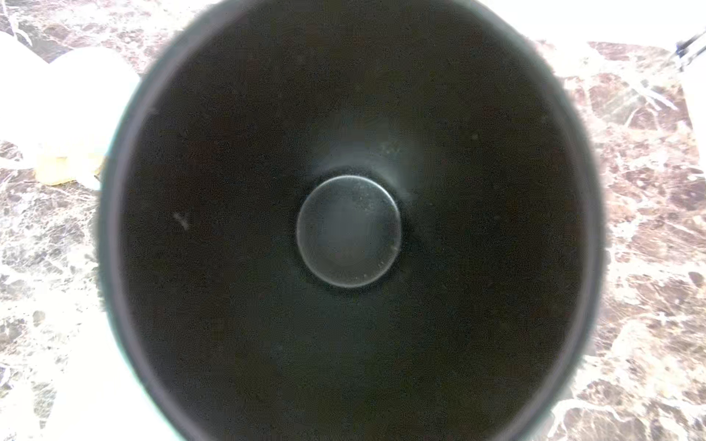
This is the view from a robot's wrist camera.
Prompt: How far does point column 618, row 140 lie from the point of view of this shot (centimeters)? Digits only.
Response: 32.0

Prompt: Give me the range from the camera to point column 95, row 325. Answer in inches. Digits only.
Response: 10.6

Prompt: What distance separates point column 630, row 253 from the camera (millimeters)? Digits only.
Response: 283

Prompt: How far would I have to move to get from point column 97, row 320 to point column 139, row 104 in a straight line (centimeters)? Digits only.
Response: 35.3

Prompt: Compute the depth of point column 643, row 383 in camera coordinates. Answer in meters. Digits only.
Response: 0.250

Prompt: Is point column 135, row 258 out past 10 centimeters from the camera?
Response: no

